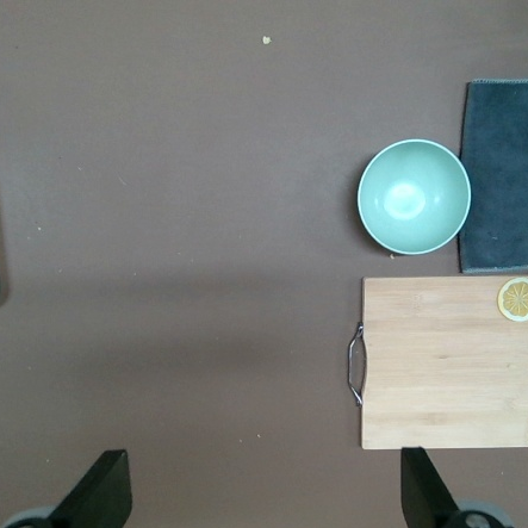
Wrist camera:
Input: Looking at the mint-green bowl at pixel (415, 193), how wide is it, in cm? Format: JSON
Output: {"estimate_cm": 13.1}
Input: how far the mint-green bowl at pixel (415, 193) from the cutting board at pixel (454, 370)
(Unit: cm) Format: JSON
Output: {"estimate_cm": 23.9}
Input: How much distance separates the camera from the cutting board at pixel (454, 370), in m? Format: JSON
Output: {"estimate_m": 0.615}
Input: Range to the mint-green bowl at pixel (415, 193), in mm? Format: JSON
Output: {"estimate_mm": 577}
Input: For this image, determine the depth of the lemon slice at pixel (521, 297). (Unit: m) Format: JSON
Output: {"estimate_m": 0.597}
